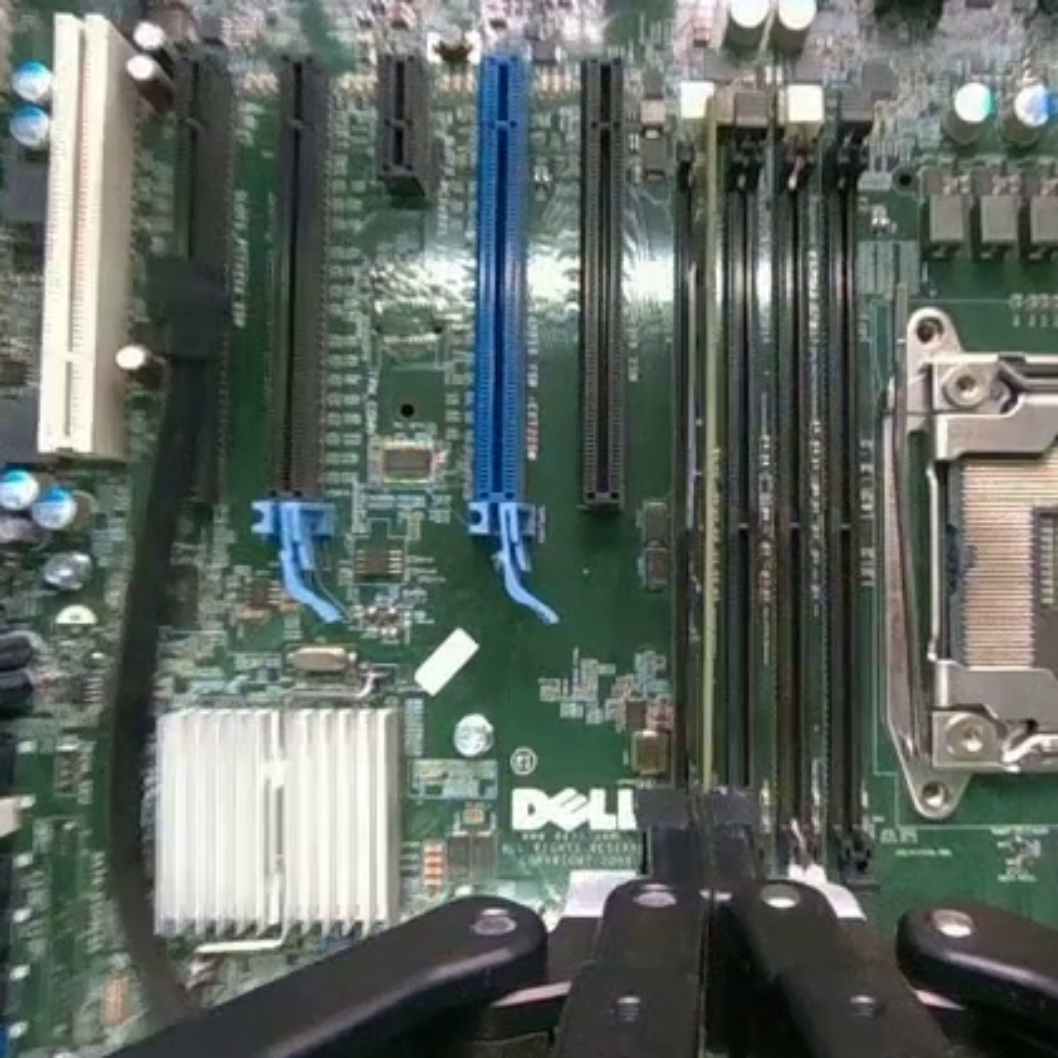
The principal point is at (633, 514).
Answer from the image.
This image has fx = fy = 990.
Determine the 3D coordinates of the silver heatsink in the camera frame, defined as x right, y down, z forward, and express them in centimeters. -6.9, 5.9, 19.2
